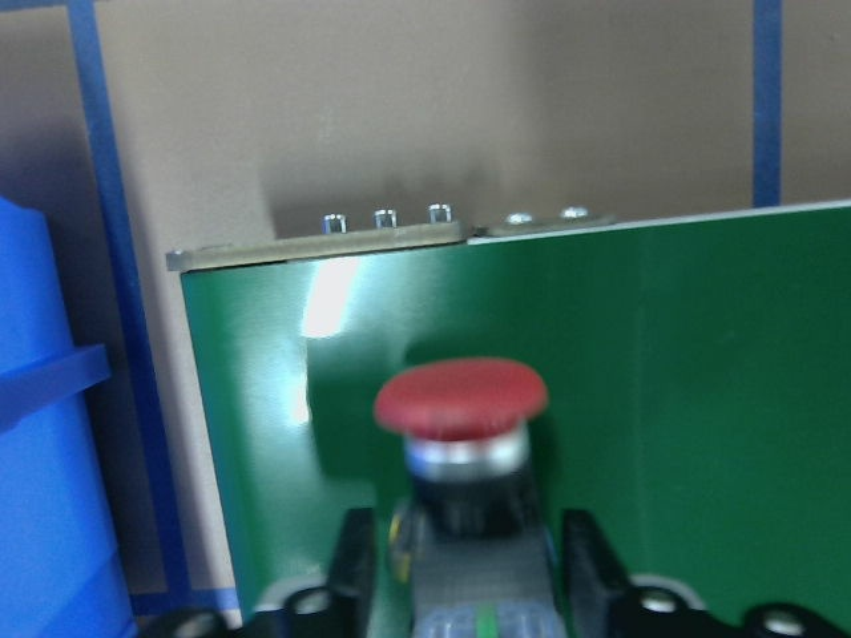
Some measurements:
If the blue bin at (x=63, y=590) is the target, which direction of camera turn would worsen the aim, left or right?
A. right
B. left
A. right
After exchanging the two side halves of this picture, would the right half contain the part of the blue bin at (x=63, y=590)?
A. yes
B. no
A. yes
